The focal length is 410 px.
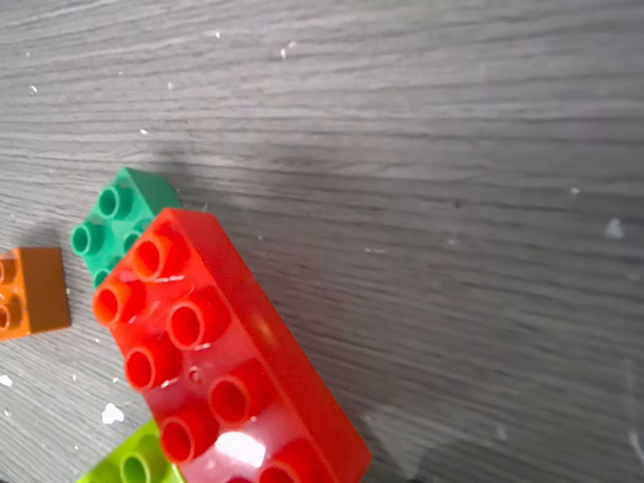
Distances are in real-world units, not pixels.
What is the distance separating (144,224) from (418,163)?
7.1 centimetres

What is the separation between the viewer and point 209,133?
127mm

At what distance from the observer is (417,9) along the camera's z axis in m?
0.108

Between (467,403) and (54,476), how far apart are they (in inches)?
6.51

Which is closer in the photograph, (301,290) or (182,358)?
(182,358)

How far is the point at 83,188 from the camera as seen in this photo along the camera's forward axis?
0.146m

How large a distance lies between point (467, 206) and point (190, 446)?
7.8 centimetres

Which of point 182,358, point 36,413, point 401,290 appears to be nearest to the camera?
point 182,358

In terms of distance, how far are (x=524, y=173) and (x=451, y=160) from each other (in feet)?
0.045

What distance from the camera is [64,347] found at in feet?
0.492

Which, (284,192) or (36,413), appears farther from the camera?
(36,413)

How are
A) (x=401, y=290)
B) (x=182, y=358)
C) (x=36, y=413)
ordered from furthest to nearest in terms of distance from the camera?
(x=36, y=413)
(x=401, y=290)
(x=182, y=358)

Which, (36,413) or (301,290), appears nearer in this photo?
(301,290)

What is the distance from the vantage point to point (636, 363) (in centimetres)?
9.5

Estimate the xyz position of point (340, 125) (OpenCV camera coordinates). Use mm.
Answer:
(3, -28, 114)

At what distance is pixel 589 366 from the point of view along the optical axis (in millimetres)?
97

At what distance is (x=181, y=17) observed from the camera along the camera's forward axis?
0.130 m

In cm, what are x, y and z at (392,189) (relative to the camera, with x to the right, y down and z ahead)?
(1.5, -1.2, 10.9)

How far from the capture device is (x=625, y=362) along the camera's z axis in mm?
95

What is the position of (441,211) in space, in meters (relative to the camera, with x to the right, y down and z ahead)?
(0.025, -0.006, 0.106)

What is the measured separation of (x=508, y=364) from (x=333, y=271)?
0.042 meters

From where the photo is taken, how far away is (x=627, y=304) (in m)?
0.096
